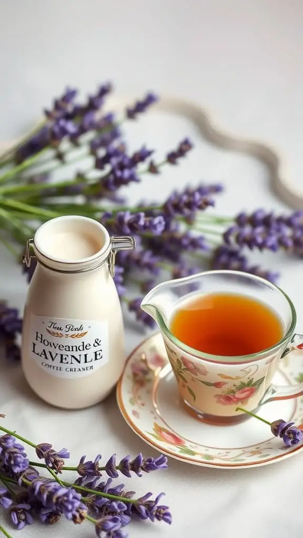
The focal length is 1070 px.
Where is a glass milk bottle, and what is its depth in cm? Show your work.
Location: (73, 314)
Edges: (71, 407), (74, 217)
Apparent size = √((74 - 71)² + (407 - 217)²) = 190 px
Real size ≈ 12.6 cm
Distance from the camera = focal length · real size / apparent size = 1070 · 12.6 / 190 = 71.0 cm
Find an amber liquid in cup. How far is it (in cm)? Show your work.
Location: (226, 326)
Edges: (171, 321), (283, 329)
Apparent size = √((283 - 171)² + (329 - 321)²) = 112 px
Real size ≈ 7.9 cm
Distance from the camera = focal length · real size / apparent size = 1070 · 7.9 / 112 = 75.5 cm
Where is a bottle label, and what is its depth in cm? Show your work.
Location: (68, 345)
Edges: (30, 339), (108, 352)
Apparent size = √((108 - 30)² + (352 - 339)²) = 79 px
Real size ≈ 5.2 cm
Distance from the camera = focal length · real size / apparent size = 1070 · 5.2 / 79 = 70.4 cm
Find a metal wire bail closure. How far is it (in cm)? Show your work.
Location: (110, 257)
Edges: (22, 259), (134, 247)
Apparent size = √((134 - 22)² + (259 - 247)²) = 113 px
Real size ≈ 7.5 cm
Distance from the camera = focal length · real size / apparent size = 1070 · 7.5 / 113 = 71.0 cm
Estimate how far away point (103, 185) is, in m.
0.825
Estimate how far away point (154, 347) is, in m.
0.788
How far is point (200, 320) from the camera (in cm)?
75.2
